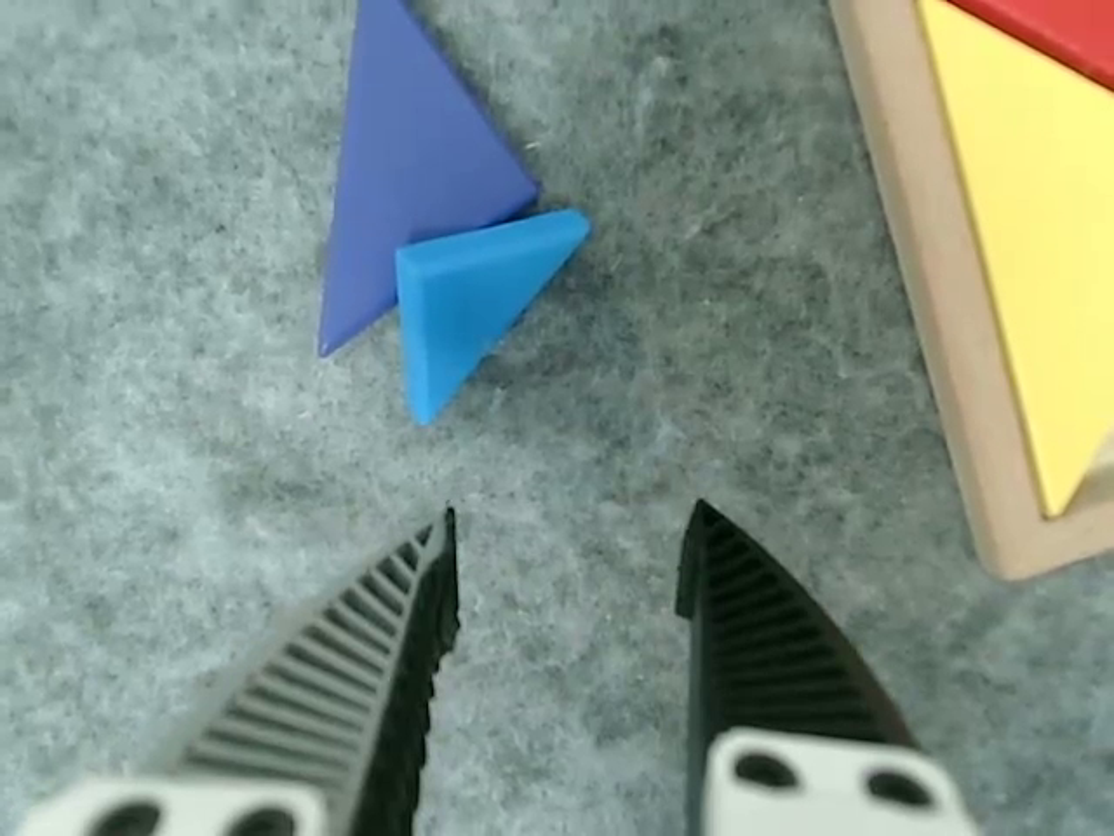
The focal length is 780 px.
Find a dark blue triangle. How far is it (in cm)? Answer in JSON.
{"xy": [427, 169], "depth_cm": 13.7}
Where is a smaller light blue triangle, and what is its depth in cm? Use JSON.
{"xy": [470, 283], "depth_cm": 13.3}
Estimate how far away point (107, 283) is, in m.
0.15
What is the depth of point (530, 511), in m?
0.16
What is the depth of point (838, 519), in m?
0.16
